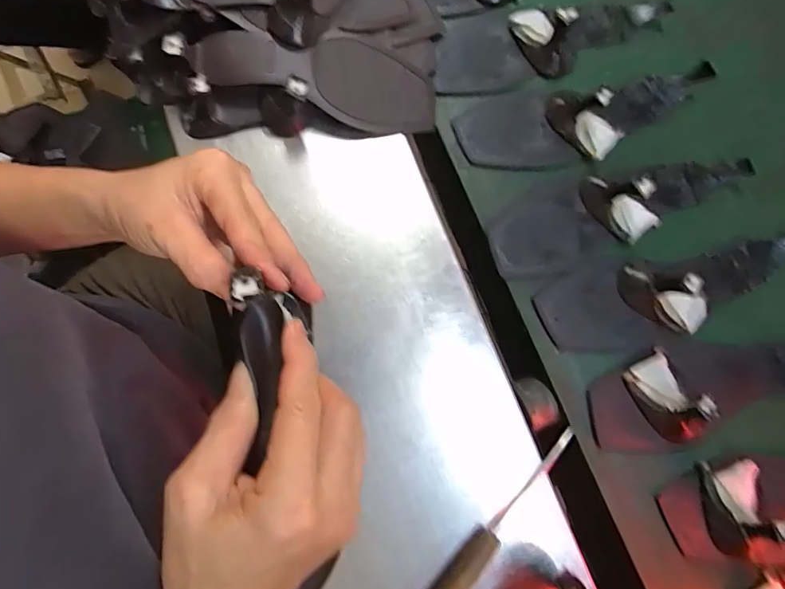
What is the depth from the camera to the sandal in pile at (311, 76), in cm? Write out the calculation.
Edge pixels: (189, 47), (434, 118)
Physical size across the view ≈ 22.5 cm
Size in the image = √((434 − 189)² + (118 − 47)²) = 255 px
Focal length ≈ 450 px
Distance = focal length × physical size ÷ size in the image = 450 × 22.5 ÷ 255 = 39.7 cm
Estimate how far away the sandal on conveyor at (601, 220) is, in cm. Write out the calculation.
Edge pixels: (491, 253), (748, 159)
Physical size across the view ≈ 23.7 cm
Size in the image = √((748 − 491)² + (253 − 159)²) = 274 px
Distance = focal length × physical size ÷ size in the image = 450 × 23.7 ÷ 274 = 38.9 cm
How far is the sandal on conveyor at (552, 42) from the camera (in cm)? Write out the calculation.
Edge pixels: (436, 62), (673, 9)
Physical size across the view ≈ 22.7 cm
Size in the image = √((673 − 436)² + (62 − 9)²) = 243 px
Distance = focal length × physical size ÷ size in the image = 450 × 22.7 ÷ 243 = 42.0 cm
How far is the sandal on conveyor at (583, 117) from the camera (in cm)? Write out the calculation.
Edge pixels: (451, 122), (716, 75)
Physical size across the view ≈ 24.4 cm
Size in the image = √((716 − 451)² + (122 − 75)²) = 269 px
Distance = focal length × physical size ÷ size in the image = 450 × 24.4 ÷ 269 = 40.8 cm
